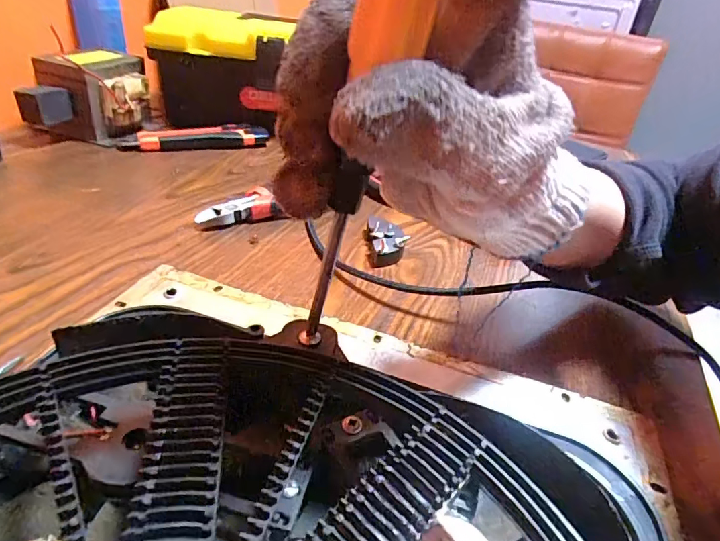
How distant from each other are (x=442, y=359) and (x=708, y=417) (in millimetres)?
160

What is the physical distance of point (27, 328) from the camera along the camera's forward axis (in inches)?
10.83

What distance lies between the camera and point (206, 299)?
31.6 centimetres

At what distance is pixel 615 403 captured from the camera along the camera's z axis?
0.918 ft

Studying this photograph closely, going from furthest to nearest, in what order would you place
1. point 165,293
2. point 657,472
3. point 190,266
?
point 190,266 → point 165,293 → point 657,472

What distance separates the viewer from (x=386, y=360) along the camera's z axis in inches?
11.41

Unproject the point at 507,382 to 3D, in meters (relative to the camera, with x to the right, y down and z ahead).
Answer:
(0.090, 0.068, 0.286)

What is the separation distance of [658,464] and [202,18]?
1.991 feet

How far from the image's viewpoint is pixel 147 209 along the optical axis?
0.404m

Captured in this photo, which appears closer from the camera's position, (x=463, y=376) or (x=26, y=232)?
(x=463, y=376)

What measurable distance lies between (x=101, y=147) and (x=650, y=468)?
0.552 metres

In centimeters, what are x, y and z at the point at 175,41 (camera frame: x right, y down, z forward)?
(-20.4, -25.3, 51.7)

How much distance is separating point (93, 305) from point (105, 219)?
112 millimetres

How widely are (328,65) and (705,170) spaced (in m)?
0.244

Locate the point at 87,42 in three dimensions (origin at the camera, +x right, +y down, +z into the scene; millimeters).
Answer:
(-345, -288, 591)

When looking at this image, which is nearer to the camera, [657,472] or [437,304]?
[657,472]

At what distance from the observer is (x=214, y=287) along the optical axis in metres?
0.325

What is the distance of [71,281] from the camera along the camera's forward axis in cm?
31.7

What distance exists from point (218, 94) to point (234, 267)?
1.043 feet

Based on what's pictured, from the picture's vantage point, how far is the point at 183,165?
0.488m

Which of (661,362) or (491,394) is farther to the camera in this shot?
(661,362)

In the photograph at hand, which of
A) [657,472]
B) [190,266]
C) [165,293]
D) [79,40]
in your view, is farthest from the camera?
[79,40]

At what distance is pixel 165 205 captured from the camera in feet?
1.358
